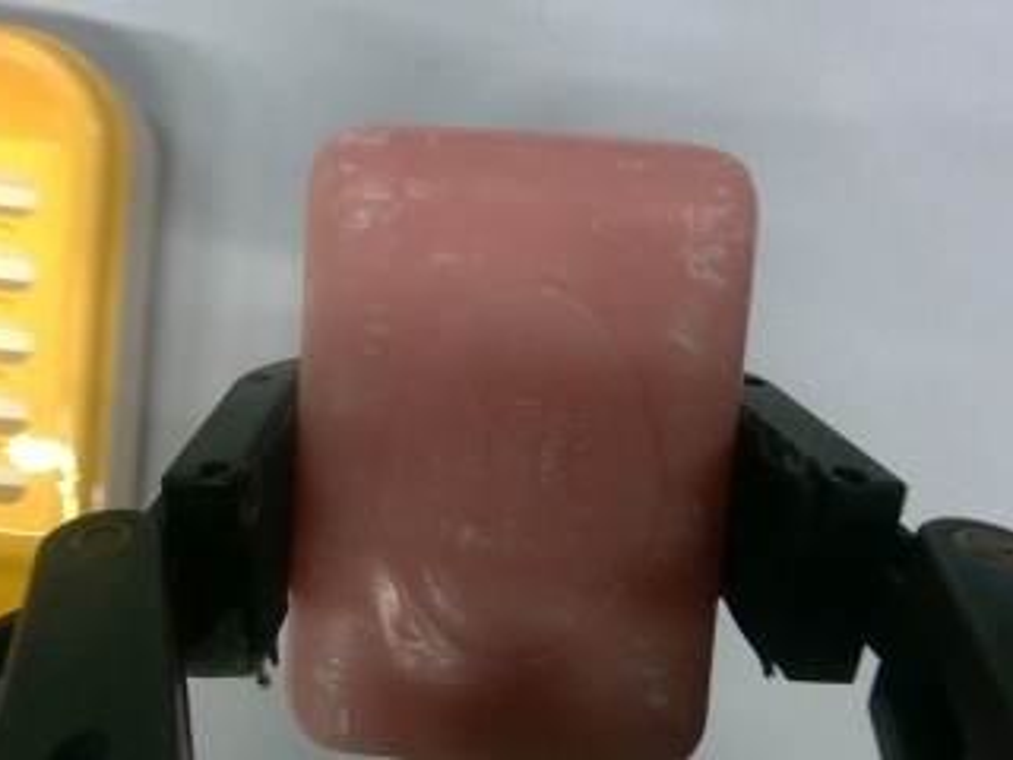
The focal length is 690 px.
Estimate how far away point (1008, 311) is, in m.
0.189
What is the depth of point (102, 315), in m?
0.141
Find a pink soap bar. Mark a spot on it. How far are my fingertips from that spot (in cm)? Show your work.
Where the fingertips would meet: at (480, 432), depth ≈ 11.2 cm
Pink soap bar: at (533, 261), depth ≈ 6.7 cm
Forward = object depth - fingertip depth = 6.7 - 11.2 = -4.5 cm
Right of the fingertips ≈ 0.2 cm
Down from the fingertips ≈ -2.0 cm
Distance = √(forward² + right² + down²) = √((-4.5)² + 0.2² + (-2.0)²) = 4.9 cm
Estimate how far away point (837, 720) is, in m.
0.207
